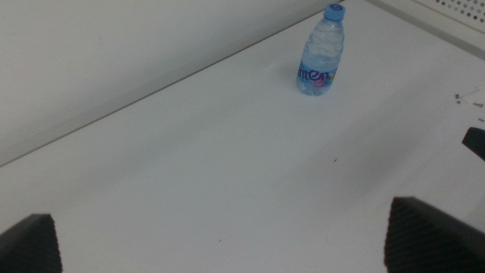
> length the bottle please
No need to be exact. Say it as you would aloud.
fifteen centimetres
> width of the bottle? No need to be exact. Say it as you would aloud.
six centimetres
